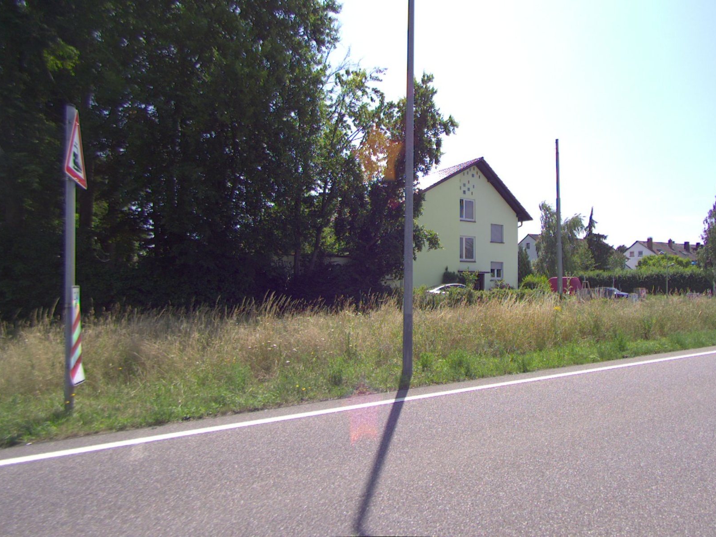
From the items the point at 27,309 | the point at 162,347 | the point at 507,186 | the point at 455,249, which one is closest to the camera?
the point at 162,347

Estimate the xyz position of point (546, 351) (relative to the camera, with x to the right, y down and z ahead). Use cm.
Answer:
(367, 154, 832)

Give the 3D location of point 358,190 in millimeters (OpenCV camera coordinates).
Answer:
(28, -3591, 21171)

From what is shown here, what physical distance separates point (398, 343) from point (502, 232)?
28.7 meters

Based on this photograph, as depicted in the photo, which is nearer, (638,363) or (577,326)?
(638,363)

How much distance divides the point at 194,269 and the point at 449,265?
1739cm

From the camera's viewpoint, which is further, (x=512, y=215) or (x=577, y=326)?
(x=512, y=215)

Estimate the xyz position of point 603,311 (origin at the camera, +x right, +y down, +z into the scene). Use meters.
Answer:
(6.27, 1.05, 10.87)

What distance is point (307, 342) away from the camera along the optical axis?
7.65 meters

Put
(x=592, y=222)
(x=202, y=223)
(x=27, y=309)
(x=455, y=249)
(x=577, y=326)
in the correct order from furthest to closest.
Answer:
1. (x=592, y=222)
2. (x=455, y=249)
3. (x=27, y=309)
4. (x=202, y=223)
5. (x=577, y=326)

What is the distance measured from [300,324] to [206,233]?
9.29 meters

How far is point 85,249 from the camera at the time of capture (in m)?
16.1

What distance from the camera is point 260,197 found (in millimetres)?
13641

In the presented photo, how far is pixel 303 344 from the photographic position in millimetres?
7416

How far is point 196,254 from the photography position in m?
15.8

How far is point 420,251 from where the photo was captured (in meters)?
28.2

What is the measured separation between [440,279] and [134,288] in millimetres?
18282

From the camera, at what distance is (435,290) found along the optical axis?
75.1 feet

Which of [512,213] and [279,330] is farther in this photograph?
[512,213]

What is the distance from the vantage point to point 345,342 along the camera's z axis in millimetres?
7432

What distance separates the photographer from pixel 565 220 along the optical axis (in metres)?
55.3

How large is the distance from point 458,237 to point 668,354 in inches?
978

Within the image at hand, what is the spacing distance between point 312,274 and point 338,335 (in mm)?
12170
